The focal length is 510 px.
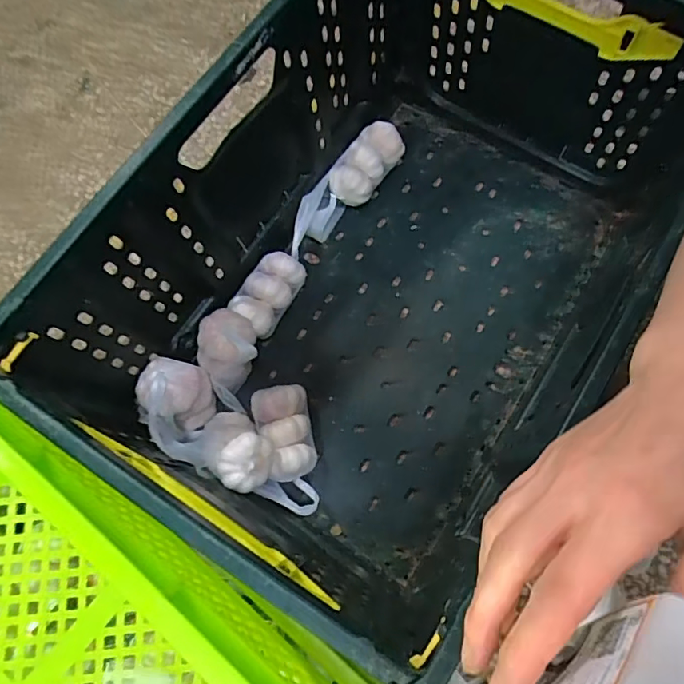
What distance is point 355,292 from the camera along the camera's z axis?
0.68 m

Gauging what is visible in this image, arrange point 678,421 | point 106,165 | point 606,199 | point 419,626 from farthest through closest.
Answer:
point 106,165 > point 606,199 > point 419,626 > point 678,421

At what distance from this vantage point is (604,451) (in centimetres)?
20.9

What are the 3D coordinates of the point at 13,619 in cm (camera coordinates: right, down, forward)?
(-27.9, 24.0, 46.4)

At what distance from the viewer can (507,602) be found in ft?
0.67

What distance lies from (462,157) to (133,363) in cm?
48.9

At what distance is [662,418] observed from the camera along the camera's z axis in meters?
0.21

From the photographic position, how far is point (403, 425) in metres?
0.62

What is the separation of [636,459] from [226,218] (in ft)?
1.56

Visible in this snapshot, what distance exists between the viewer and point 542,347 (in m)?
0.62

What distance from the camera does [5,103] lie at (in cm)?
81.3

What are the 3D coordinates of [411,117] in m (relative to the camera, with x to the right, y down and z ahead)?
(0.099, -0.309, 0.699)

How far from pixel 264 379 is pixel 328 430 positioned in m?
0.10

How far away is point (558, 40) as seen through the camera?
48.5cm

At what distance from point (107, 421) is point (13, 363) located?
0.12 metres

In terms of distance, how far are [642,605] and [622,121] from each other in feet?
1.74

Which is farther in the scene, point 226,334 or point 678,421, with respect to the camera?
point 226,334

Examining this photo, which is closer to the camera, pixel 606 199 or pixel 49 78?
pixel 606 199

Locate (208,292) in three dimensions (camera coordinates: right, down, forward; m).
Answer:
(-0.150, -0.056, 0.605)

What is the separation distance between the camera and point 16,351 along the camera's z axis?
16.24 inches

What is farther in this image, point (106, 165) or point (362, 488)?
point (106, 165)

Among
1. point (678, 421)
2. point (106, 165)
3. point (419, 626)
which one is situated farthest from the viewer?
point (106, 165)

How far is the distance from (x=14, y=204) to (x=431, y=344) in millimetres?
618
